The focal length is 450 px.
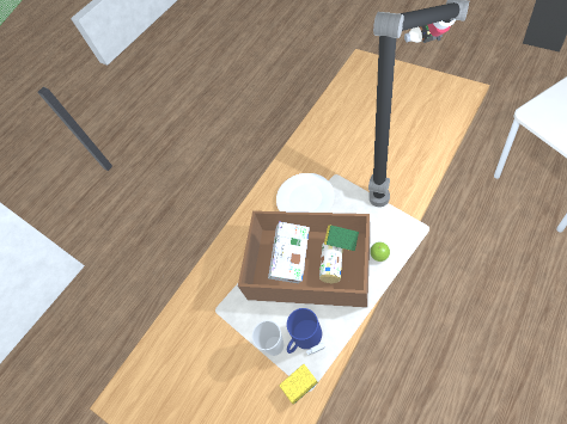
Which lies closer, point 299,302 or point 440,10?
point 440,10

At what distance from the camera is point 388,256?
1.415 metres

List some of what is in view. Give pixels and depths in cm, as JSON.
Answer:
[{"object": "can", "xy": [330, 264], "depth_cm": 140.0}, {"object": "plate", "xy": [305, 194], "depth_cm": 162.6}, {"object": "cup", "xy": [268, 337], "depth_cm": 137.8}, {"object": "box", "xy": [288, 252], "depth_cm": 135.1}]

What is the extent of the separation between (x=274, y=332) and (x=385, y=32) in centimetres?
88.5

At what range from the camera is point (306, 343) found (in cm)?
129.6

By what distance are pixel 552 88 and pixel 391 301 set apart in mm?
1153

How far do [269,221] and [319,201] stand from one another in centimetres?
20.4

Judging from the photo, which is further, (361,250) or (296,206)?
(296,206)

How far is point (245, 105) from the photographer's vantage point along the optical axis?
9.154 ft

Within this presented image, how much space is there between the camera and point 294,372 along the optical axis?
1.290 metres

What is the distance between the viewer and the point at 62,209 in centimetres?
262.0

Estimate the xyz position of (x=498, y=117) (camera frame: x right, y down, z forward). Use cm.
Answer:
(117.7, -51.6, 240.3)

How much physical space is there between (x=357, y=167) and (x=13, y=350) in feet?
6.016

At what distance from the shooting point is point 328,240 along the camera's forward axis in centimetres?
140.2

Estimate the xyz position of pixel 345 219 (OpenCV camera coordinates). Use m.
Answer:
(0.198, 0.023, 1.439)

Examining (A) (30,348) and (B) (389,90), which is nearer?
(B) (389,90)

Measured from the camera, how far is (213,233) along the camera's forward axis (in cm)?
235.6

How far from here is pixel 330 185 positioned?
161.3 cm
